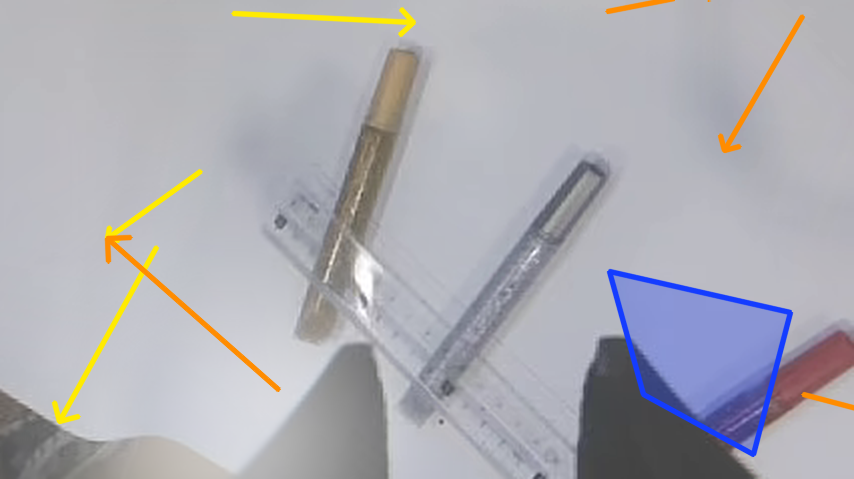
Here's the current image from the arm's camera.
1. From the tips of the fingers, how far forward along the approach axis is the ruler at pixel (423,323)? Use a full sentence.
Along the gripper's pointing direction, the ruler at pixel (423,323) lies ahead of the fingertips by 244 millimeters.
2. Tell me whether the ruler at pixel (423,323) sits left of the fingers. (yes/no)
Yes.
